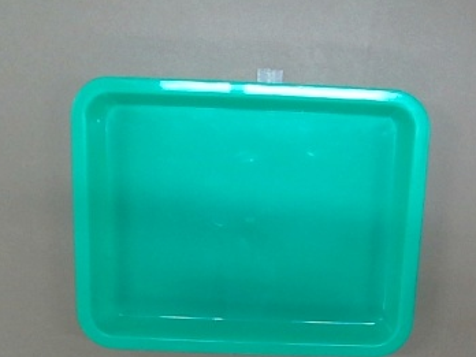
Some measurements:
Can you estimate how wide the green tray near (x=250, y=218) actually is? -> 33.2 centimetres.
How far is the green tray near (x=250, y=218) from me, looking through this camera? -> 53.6 centimetres.
